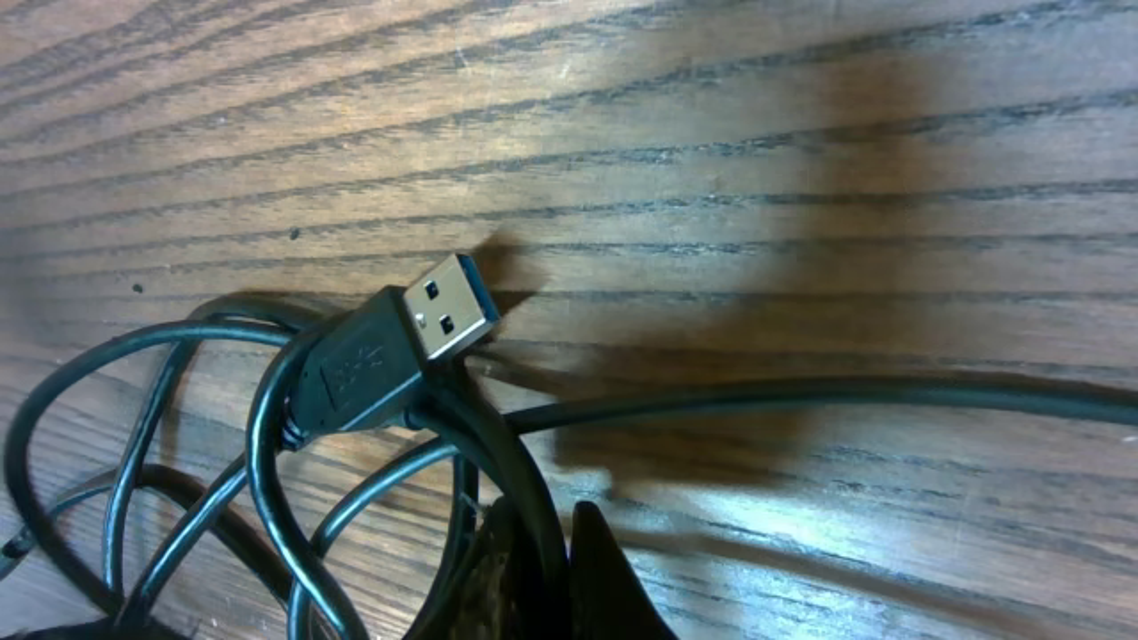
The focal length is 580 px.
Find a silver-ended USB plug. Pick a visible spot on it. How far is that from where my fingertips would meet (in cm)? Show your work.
Where the fingertips would meet: pixel (563, 528), depth: about 9.5 cm
Silver-ended USB plug: pixel (452, 310), depth: about 8.5 cm
Ahead = object depth - fingertip depth = 8.5 - 9.5 = -1.0 cm
Right of the fingertips: about -1.6 cm
Down from the fingertips: about -3.6 cm
Straight-line distance = sqrt(ahead^2 + right^2 + down^2) = sqrt((-1.0)^2 + (-1.6)^2 + (-3.6)^2) = 4.1 cm
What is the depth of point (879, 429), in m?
0.085
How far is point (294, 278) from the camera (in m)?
0.117
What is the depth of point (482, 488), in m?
0.114
